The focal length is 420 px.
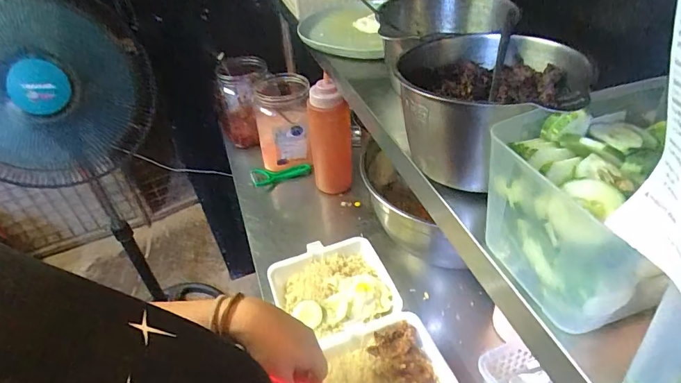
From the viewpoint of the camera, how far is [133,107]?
3.495 feet

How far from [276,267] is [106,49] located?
700 millimetres

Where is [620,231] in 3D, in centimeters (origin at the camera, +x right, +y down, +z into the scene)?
(14.2, 2.0, 21.4)

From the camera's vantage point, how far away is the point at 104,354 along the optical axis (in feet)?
0.72

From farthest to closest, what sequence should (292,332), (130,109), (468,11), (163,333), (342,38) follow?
(130,109) > (342,38) > (468,11) > (292,332) > (163,333)

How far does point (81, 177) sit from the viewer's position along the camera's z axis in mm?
869

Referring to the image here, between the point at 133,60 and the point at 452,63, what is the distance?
838 mm

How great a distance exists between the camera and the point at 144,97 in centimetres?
104.7

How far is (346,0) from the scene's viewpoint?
731mm

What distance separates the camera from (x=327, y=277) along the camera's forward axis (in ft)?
2.15

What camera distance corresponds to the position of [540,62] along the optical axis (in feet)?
1.37

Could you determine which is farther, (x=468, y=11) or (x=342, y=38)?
(x=342, y=38)

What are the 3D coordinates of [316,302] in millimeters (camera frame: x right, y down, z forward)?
(-36, 168, 636)

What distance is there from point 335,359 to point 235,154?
0.58m

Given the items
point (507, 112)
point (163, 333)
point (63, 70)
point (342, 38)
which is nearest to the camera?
point (163, 333)

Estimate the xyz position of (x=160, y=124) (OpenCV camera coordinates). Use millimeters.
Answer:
(-466, -174, 1095)

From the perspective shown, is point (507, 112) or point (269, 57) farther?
point (269, 57)

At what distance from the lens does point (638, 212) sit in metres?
0.21

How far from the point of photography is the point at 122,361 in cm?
22.8

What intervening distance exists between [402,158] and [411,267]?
31.4 cm

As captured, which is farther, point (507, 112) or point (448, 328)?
point (448, 328)

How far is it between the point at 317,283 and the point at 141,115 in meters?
0.72

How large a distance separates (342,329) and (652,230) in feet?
1.53
